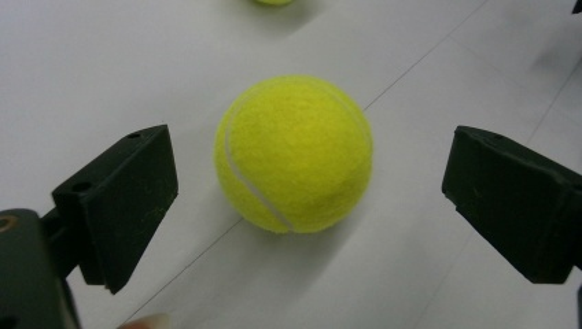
Q: Can you tell whether the yellow-green tennis ball at (294,144) is broader than 0.1 metres? Answer yes or no.
A: no
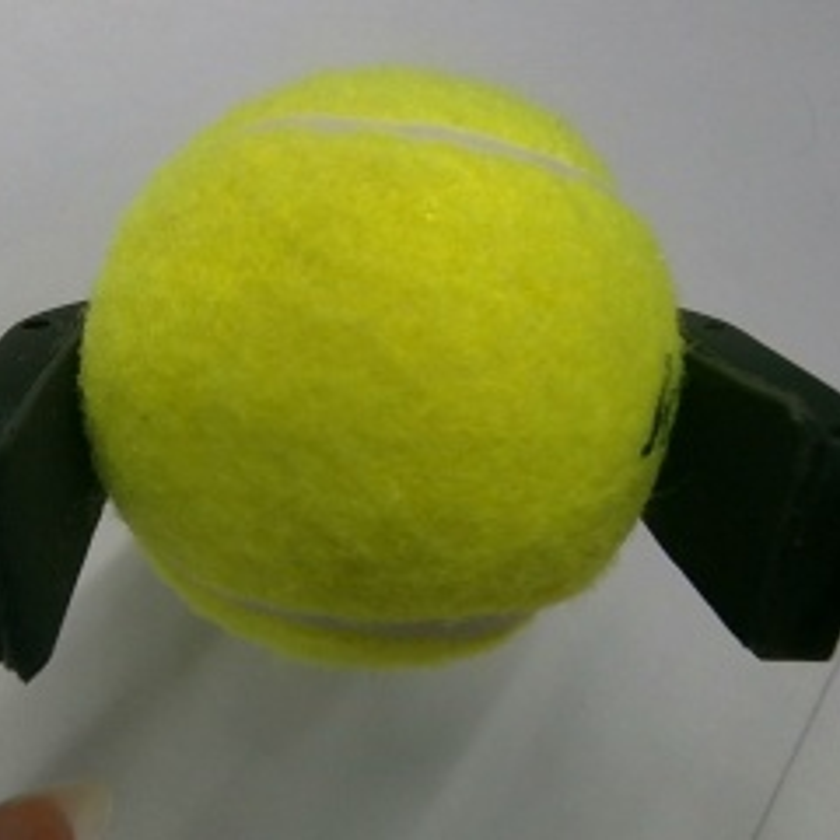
Q: Can you tell whether the tennis ball at (383,337) is broader than 0.04 metres? Answer yes or no.
A: yes
